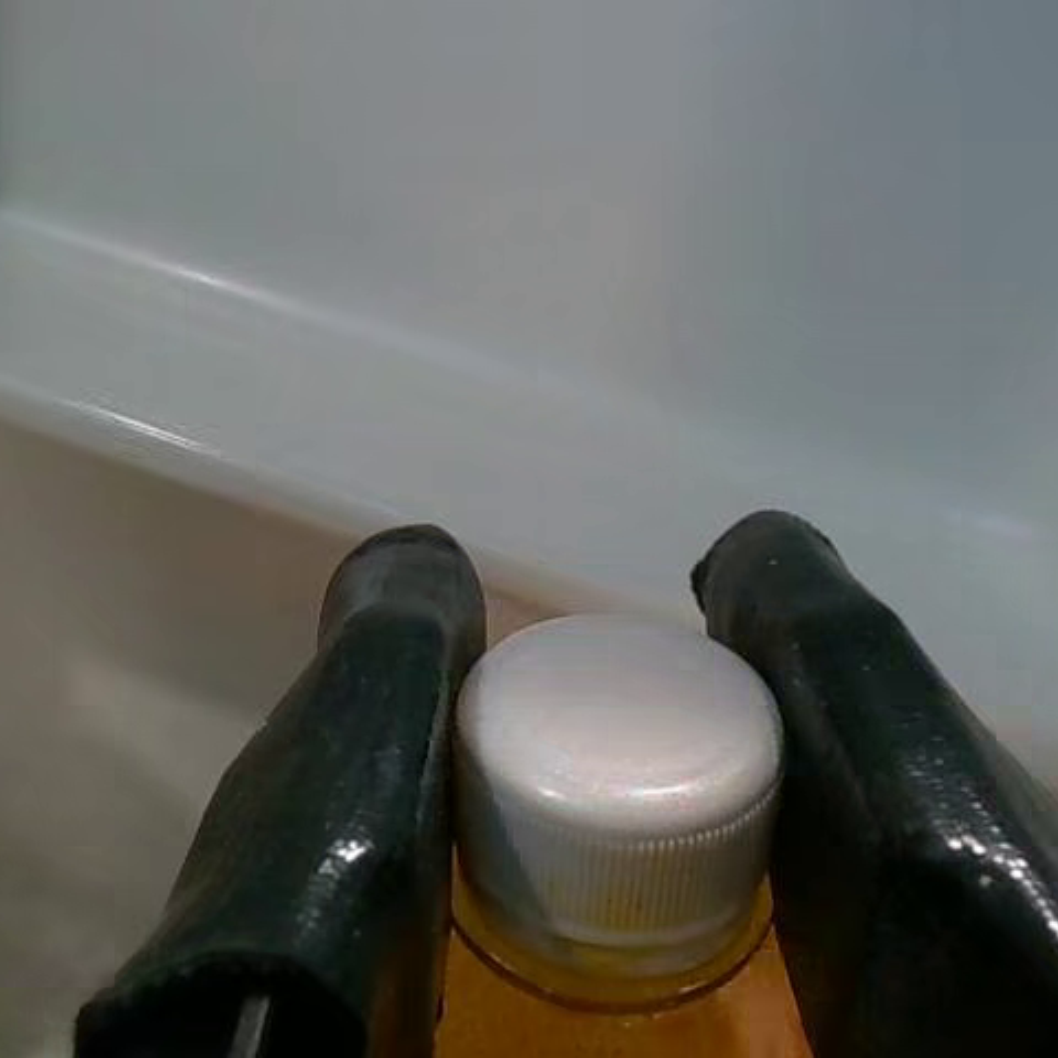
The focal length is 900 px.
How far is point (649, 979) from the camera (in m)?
0.07
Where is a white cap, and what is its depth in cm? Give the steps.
Location: (618, 743)
Edges: (619, 618), (619, 977)
Apparent size = 977 - 618 = 359 px
Physical size ≈ 2.9 cm
Distance from the camera = focal length · physical size / apparent size = 900 · 2.9 / 359 = 7.3 cm
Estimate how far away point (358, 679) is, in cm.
6.9
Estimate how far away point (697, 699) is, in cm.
7.3
